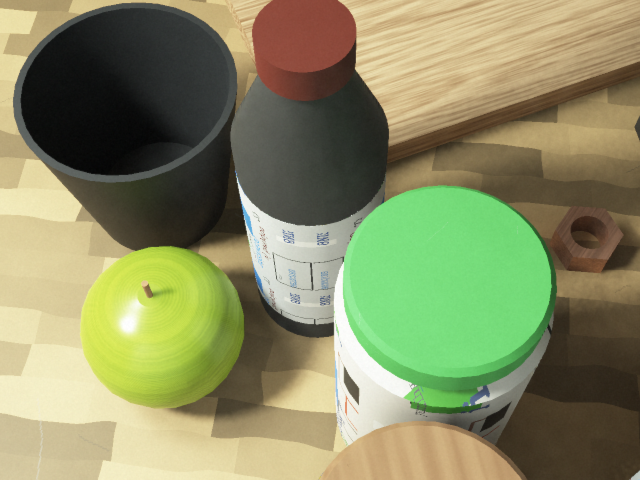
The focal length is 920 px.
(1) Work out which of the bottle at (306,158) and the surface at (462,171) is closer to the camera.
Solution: bottle at (306,158)
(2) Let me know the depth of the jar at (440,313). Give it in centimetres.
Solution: 25.9
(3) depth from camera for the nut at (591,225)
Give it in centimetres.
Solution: 41.1
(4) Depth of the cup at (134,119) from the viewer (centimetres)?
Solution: 42.5
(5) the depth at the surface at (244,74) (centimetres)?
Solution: 46.4
